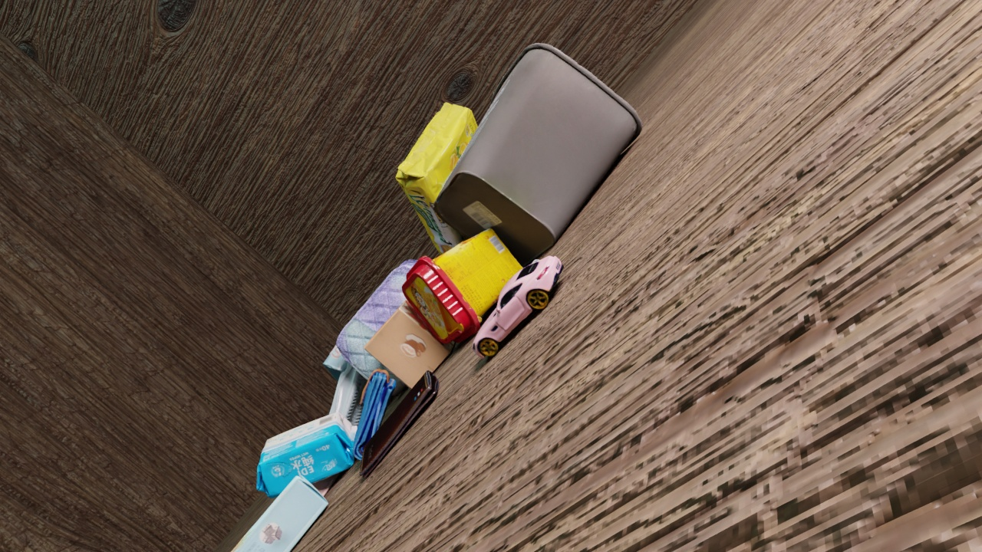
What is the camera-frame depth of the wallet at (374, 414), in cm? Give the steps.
Edges: (387, 371), (353, 456)
Actual span parallel to the image plane ≈ 11.8 cm
Span in pixels = √((387 - 353)² + (456 - 371)²) = 92 px
Focal length ≈ 700 px
Distance from the camera = focal length · actual span / span in pixels = 700 · 11.8 / 92 = 89.8 cm
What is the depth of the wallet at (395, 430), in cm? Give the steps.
Edges: (437, 378), (361, 466)
Actual span parallel to the image plane ≈ 13.1 cm
Span in pixels = √((437 - 361)² + (466 - 378)²) = 116 px
Distance from the camera = focal length · actual span / span in pixels = 700 · 13.1 / 116 = 79.1 cm
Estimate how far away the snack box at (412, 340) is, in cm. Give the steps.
Edges: (383, 324), (435, 370)
Actual span parallel to the image plane ≈ 9.6 cm
Span in pixels = √((435 - 383)² + (370 - 324)²) = 69 px
Distance from the camera = focal length · actual span / span in pixels = 700 · 9.6 / 69 = 97.4 cm
